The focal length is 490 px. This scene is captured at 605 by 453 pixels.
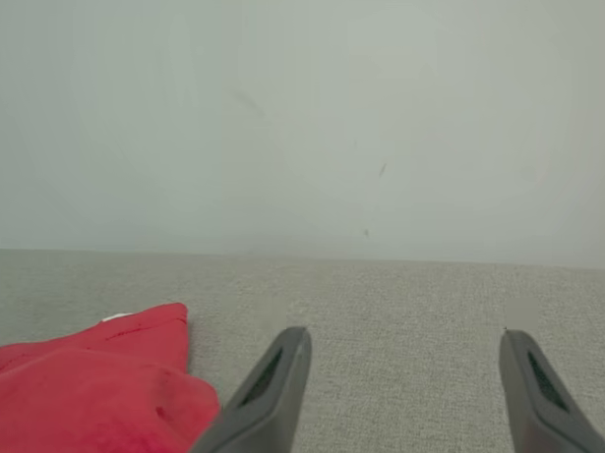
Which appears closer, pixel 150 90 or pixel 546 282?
pixel 546 282

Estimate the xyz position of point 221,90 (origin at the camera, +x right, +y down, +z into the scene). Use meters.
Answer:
(-0.093, -0.161, 0.656)

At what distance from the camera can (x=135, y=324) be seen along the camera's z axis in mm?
312

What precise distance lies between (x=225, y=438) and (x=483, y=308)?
0.877 feet

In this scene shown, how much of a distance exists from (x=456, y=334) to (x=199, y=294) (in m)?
0.195

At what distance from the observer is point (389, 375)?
0.842 ft

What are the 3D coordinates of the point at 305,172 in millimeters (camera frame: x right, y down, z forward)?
(6, -69, 664)

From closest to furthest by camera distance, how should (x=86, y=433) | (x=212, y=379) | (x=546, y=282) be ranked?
(x=86, y=433)
(x=212, y=379)
(x=546, y=282)

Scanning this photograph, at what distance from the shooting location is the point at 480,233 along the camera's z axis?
619 millimetres

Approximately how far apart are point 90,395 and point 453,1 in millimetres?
504

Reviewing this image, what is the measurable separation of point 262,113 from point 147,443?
1.651 feet

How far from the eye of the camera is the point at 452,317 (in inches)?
11.94

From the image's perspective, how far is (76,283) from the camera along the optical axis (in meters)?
0.428

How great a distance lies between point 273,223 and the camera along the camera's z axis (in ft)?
2.337

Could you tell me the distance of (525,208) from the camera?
1.922 ft

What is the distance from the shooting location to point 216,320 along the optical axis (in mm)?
337

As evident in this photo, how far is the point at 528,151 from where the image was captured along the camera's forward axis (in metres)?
0.558

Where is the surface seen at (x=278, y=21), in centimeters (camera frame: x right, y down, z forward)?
(-2.2, -22.6, 60.0)

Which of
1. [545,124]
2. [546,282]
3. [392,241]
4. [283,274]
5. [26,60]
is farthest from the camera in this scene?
[26,60]

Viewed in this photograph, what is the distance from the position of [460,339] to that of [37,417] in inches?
8.42

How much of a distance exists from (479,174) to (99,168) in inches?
20.50

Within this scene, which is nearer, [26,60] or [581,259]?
[581,259]

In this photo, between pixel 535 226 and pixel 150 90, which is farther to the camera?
pixel 150 90
